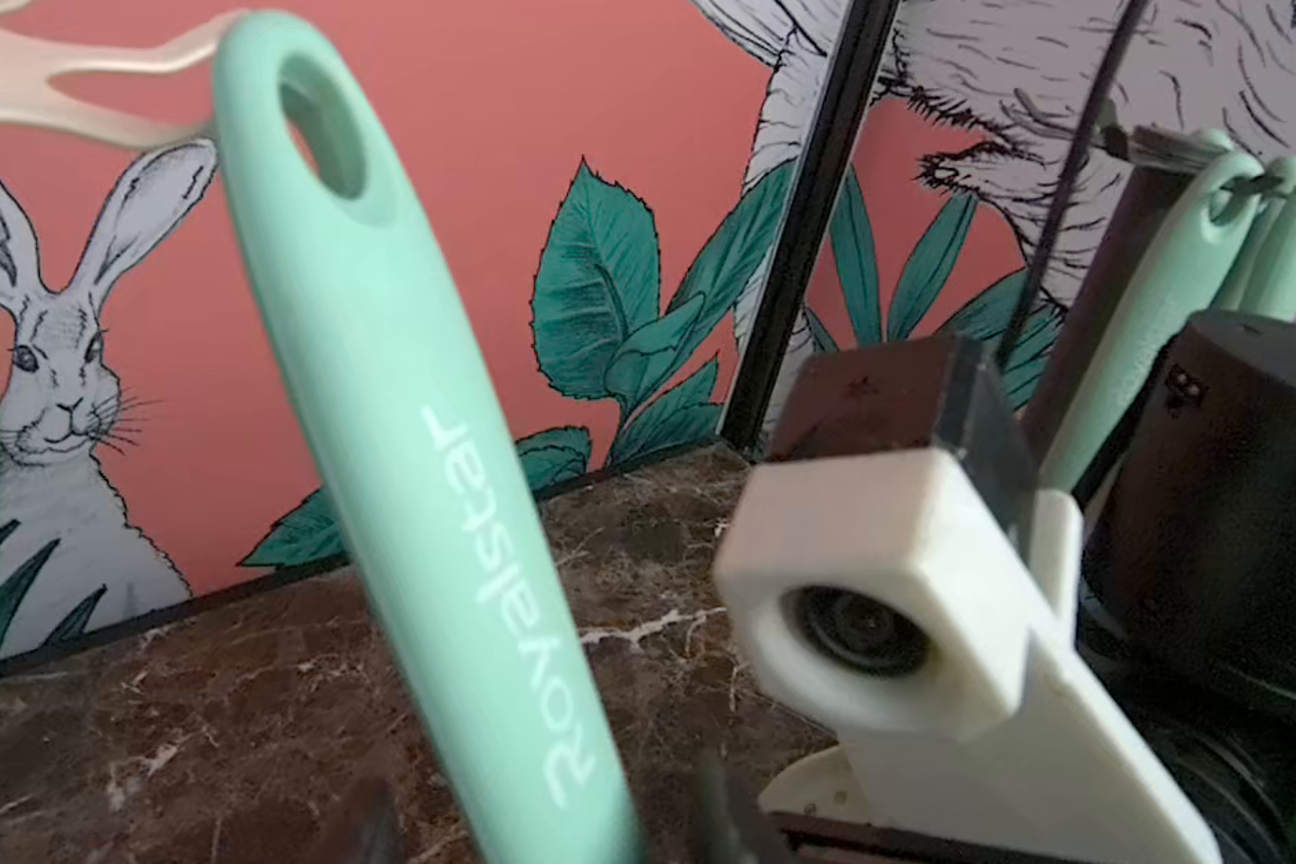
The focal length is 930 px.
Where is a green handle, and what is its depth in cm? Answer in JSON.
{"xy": [363, 315], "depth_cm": 7.9}
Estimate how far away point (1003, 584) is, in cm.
11.8
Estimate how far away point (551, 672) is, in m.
0.086
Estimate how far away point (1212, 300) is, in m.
0.265
